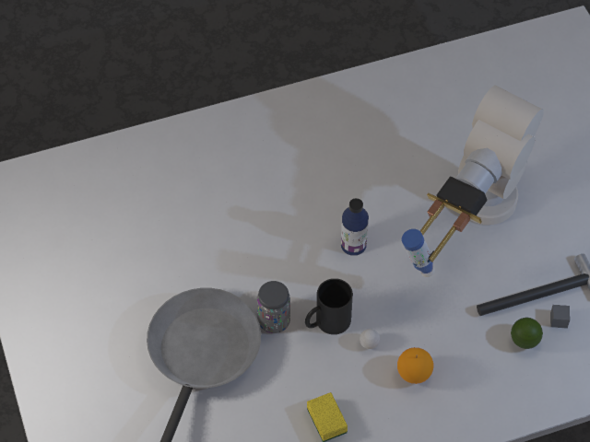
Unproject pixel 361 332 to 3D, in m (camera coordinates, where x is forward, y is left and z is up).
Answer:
(3.147, -0.141, -0.236)

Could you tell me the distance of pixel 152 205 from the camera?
336.1 centimetres

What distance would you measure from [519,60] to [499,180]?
19.80 inches

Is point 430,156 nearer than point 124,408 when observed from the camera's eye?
No

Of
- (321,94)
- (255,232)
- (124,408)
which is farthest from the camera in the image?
(321,94)

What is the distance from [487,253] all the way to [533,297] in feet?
0.503

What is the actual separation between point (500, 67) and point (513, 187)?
0.431 m

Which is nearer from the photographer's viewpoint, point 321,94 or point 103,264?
point 103,264

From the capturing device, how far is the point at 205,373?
3.124 meters

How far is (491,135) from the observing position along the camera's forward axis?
3119 millimetres

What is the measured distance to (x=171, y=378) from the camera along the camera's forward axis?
10.076 feet

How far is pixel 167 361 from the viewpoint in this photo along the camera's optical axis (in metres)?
3.140

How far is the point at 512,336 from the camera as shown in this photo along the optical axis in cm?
313.7

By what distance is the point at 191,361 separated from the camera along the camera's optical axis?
3.140 meters

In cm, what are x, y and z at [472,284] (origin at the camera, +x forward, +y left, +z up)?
(324.7, -38.6, -13.9)

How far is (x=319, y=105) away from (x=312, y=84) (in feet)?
0.214

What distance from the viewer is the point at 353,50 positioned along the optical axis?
173.08 inches
